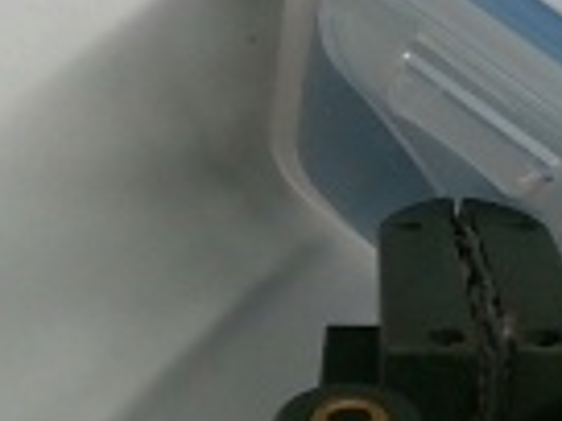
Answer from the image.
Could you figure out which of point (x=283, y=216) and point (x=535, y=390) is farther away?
Point (x=283, y=216)
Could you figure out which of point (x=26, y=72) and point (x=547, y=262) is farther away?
Point (x=26, y=72)
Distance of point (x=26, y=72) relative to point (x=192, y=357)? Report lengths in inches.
2.3 inches
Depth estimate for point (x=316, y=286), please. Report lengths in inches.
5.7 inches
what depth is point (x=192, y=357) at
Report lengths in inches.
5.4 inches
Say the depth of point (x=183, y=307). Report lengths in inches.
5.6 inches
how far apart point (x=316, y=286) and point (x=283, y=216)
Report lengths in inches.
0.5 inches
